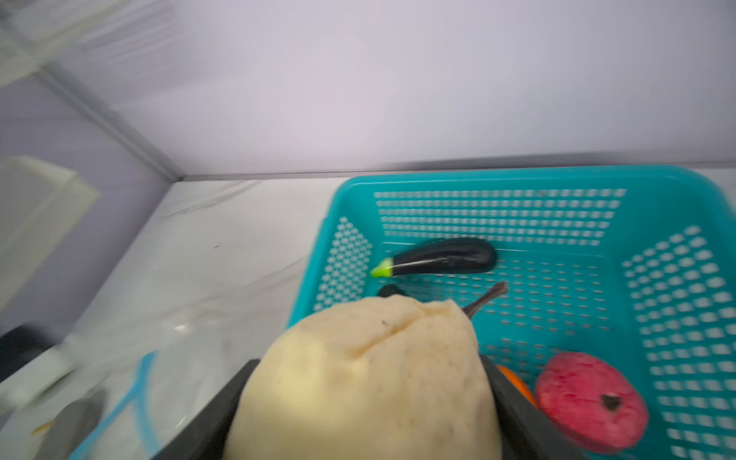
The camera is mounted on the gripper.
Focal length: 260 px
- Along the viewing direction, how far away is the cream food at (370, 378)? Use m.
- 0.063 meters
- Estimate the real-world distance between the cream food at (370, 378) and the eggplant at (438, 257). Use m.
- 0.276 meters
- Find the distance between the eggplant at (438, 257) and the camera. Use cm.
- 32.3 centimeters
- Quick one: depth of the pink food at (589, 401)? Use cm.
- 19.8 centimeters
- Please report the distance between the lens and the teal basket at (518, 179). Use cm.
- 26.7 centimeters
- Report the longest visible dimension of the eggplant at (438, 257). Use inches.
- 5.4 inches
